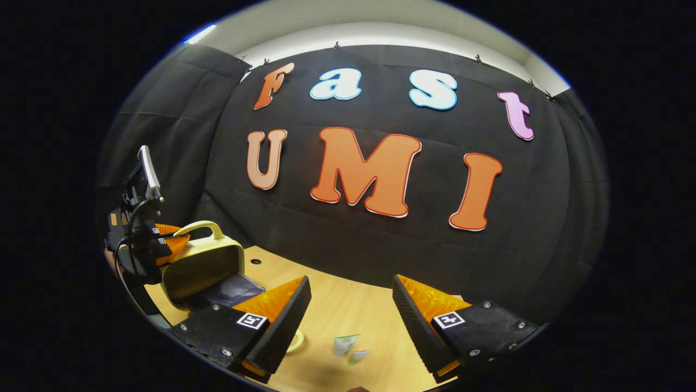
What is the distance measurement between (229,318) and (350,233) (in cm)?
57.1

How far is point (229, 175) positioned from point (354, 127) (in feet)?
2.026

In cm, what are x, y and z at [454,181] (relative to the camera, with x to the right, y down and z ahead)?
(33.5, -11.2, 47.6)

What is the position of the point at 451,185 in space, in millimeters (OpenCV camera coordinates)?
(323, -99, 483)

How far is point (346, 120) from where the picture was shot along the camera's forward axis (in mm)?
529

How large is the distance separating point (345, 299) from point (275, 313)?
575 mm

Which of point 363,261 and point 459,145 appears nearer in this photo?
point 459,145

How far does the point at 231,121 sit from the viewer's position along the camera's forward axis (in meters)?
0.630

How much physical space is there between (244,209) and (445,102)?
3.038ft

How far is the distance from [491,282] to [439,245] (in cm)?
34.1

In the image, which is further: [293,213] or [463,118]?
[293,213]

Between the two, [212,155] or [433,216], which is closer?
[433,216]

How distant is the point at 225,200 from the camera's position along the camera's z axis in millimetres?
703

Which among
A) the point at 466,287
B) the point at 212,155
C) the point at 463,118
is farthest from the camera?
the point at 212,155

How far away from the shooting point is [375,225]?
59.0 cm

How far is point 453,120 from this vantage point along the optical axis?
0.424m

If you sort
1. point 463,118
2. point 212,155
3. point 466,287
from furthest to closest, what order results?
point 212,155 > point 466,287 > point 463,118

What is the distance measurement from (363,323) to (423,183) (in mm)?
527

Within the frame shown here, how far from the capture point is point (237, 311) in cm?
6.9

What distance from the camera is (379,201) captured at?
0.562 metres

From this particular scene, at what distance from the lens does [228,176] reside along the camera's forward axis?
70.6 centimetres

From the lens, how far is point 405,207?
54.1 cm

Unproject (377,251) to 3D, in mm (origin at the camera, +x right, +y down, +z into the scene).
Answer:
(108, 150, 612)
